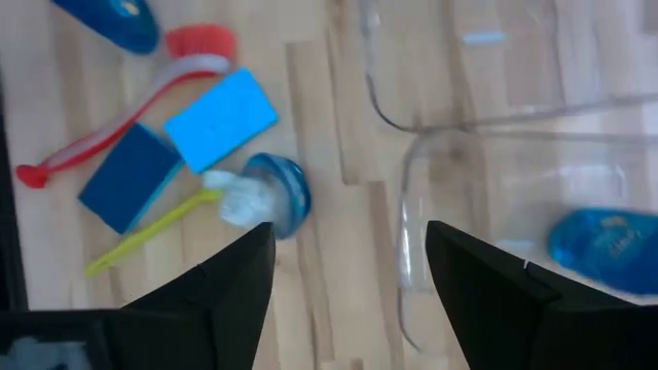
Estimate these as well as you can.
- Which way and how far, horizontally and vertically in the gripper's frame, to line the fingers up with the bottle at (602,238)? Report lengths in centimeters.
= right 22.1 / down 8.5
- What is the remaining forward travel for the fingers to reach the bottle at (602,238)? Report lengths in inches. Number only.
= 5.9
